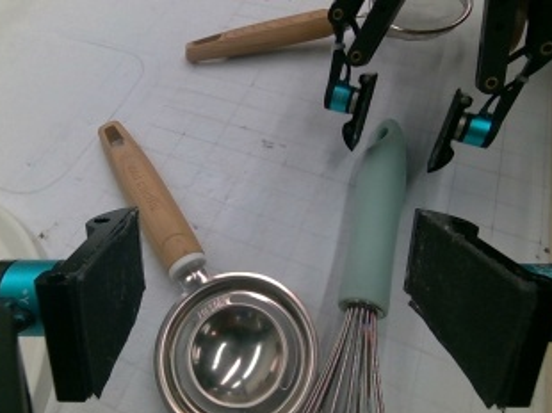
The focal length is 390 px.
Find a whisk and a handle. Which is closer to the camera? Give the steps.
Whisk: at (346, 401), depth ≈ 16.0 cm
Handle: at (380, 182), depth ≈ 20.5 cm
Comparison: 16.0 < 20.5
Closer to the camera: whisk
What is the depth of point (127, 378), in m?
0.181
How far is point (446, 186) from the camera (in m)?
0.225
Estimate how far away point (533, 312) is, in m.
0.063
